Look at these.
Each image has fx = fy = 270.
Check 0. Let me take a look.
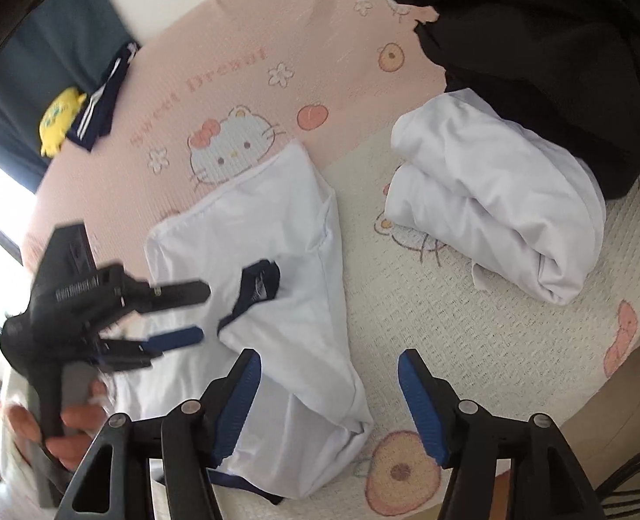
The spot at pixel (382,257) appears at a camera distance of 23 cm.
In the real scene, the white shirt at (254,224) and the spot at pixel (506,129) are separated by 28 cm, point to point.
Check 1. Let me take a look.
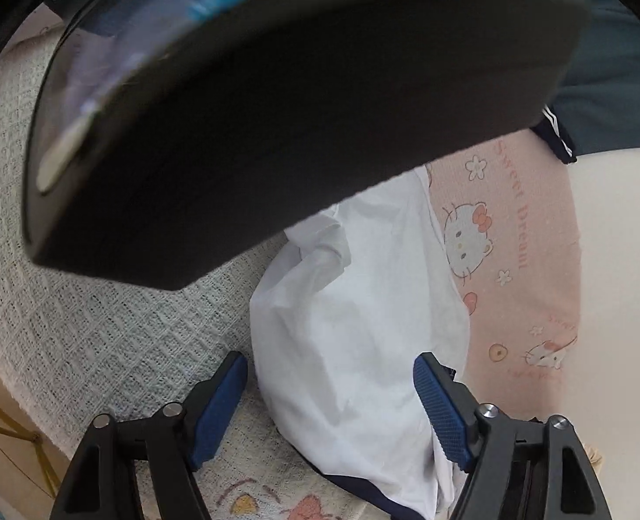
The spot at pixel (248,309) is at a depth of 15 cm.
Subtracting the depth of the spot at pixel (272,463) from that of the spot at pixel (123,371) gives -3 cm.
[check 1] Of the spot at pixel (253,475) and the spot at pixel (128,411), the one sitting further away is the spot at pixel (253,475).
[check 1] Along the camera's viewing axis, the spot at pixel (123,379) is 8 cm out.
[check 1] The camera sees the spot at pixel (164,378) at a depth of 10 cm.
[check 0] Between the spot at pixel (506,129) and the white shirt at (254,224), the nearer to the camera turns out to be the spot at pixel (506,129).
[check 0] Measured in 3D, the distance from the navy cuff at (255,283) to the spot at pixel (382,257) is 11 cm.
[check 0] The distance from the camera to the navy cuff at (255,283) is 23 cm.
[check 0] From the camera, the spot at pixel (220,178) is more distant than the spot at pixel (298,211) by 19 cm.
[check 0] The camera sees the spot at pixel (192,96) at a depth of 45 cm.
